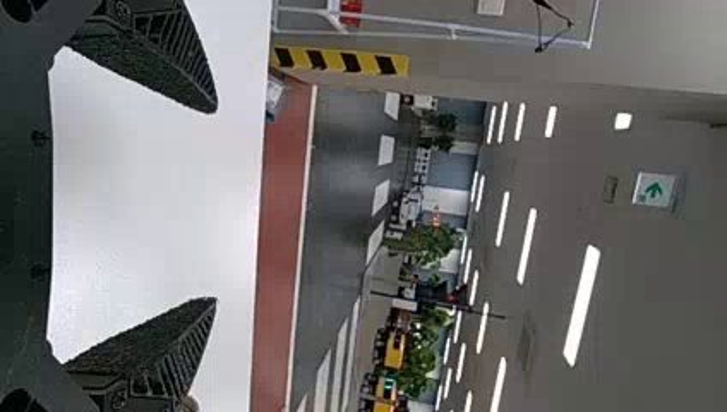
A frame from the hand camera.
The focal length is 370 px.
> What's the camera's distance to pixel (117, 253) in centimeters?
26
> How far is the ceiling at (652, 335) from where the picture was taken in centimeters? Not visible? Then just say skip.
260
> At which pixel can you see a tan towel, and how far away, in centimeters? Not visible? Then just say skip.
skip
